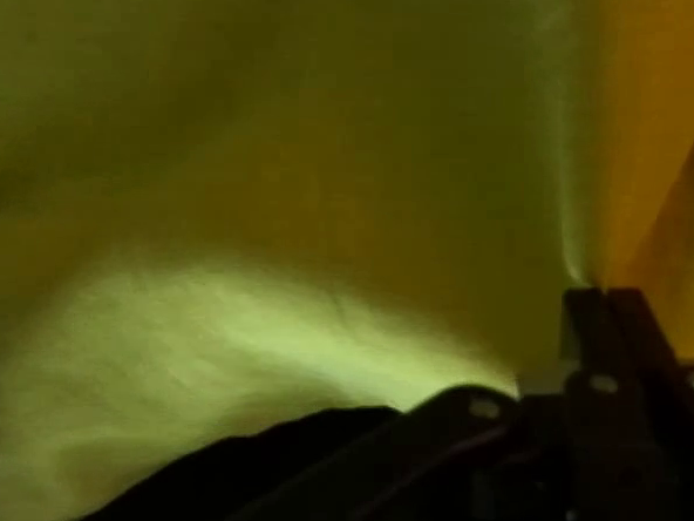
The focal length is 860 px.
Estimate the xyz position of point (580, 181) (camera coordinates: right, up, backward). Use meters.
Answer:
(0.048, 0.016, -0.173)

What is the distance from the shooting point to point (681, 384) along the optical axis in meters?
0.123

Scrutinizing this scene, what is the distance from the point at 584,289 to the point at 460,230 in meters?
0.038

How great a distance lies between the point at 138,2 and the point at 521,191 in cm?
10.2

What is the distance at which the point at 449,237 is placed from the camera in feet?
0.628

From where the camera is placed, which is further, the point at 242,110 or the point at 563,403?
the point at 242,110

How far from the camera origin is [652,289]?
182 mm

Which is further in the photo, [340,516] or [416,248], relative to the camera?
[416,248]

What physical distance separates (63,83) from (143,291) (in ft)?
0.180

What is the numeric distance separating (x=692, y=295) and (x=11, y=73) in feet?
0.557

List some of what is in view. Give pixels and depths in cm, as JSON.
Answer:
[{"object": "pillow", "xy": [262, 147], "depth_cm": 20.5}]

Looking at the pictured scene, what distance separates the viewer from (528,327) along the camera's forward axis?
186 millimetres

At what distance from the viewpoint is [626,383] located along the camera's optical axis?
12.5 cm

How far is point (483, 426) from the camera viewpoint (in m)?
0.114

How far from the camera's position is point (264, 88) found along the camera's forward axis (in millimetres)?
207

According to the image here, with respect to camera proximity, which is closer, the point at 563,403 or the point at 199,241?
the point at 563,403

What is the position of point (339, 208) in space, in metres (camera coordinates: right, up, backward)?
(-0.001, 0.012, -0.198)

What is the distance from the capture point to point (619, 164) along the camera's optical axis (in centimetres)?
17.1
